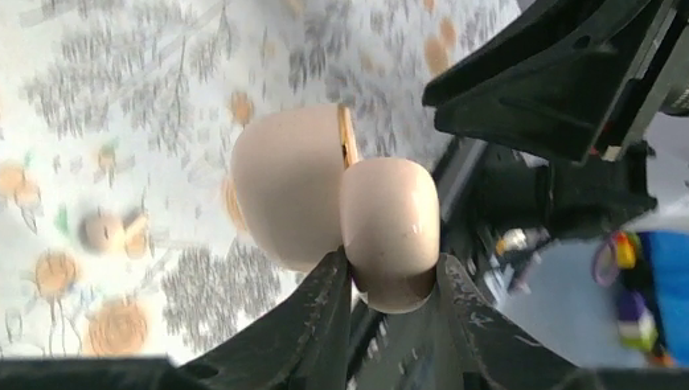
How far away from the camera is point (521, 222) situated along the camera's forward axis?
20.09 inches

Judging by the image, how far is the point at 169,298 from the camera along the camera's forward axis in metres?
0.30

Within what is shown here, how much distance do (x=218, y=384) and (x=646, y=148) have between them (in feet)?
1.49

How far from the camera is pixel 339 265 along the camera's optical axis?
0.13 metres

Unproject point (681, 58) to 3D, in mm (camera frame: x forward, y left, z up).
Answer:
(247, -156, 63)

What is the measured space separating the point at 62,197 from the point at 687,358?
91.9cm

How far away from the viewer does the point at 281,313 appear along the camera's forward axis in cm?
10.1

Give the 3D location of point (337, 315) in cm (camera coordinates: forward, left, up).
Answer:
(11.2, 0.1, -2.3)

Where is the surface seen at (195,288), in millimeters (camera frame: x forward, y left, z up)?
(309, 78, -50)

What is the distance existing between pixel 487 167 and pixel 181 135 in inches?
12.69

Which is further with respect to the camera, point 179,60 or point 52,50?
point 179,60

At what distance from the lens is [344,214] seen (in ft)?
0.40

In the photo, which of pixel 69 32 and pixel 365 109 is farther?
pixel 365 109

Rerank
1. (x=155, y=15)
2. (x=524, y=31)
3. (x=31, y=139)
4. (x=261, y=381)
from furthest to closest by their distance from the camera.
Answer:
(x=155, y=15) > (x=524, y=31) > (x=31, y=139) > (x=261, y=381)

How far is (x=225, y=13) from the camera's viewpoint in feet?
1.14

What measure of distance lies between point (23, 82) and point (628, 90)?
27.7cm

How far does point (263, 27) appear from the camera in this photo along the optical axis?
1.210ft

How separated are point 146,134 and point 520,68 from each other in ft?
0.62

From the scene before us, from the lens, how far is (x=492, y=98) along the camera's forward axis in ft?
0.90

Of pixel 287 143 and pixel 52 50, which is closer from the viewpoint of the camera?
pixel 287 143

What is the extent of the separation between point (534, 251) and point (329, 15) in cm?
32.5

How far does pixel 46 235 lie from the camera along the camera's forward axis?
259mm

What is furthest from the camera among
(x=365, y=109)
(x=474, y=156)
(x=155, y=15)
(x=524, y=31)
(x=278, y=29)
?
(x=474, y=156)
